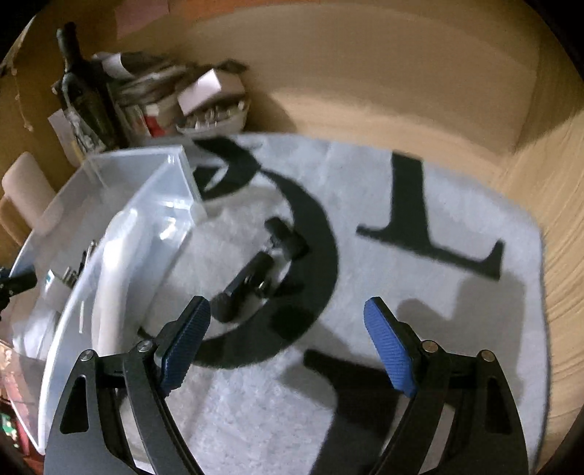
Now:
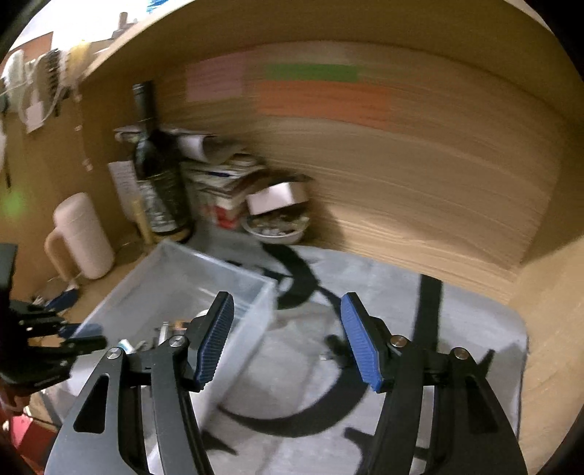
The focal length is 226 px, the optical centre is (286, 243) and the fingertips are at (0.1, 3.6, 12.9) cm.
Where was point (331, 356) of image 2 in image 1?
[273, 244]
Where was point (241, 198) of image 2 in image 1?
[171, 101]
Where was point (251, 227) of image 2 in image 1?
[184, 128]
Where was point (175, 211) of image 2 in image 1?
[101, 131]
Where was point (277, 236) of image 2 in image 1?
[211, 127]
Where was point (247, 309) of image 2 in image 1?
[175, 208]
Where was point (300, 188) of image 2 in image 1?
[233, 79]
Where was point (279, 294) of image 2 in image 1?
[213, 185]
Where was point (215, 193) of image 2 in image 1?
[142, 103]
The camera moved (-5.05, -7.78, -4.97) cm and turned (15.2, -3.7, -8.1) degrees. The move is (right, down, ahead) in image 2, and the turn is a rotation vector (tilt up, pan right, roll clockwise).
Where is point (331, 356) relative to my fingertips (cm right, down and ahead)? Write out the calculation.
Match in image 1: (273, 244)
Lens distortion: too large to triangulate
Depth ≈ 22.6 cm
Right of the camera ≈ 5.0 cm
Down from the camera ≈ 12.6 cm
From the fingertips = (right, down, depth) - fingertips = (5.0, 12.6, 22.6) - (0.1, 3.6, 12.9) = (4.9, 9.0, 9.7) cm
Would the fingertips close on that exact spot? no
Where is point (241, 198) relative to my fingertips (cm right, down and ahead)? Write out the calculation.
Match in image 1: (171, 101)
Lens distortion: too large to triangulate
Depth ≈ 34.8 cm
Right of the camera ≈ -7.2 cm
Down from the camera ≈ -7.0 cm
From the fingertips = (right, down, depth) - fingertips = (-7.2, -7.0, 34.8) - (0.1, 3.6, 12.9) = (-7.3, -10.6, 21.9) cm
Would the fingertips close on that exact spot? no
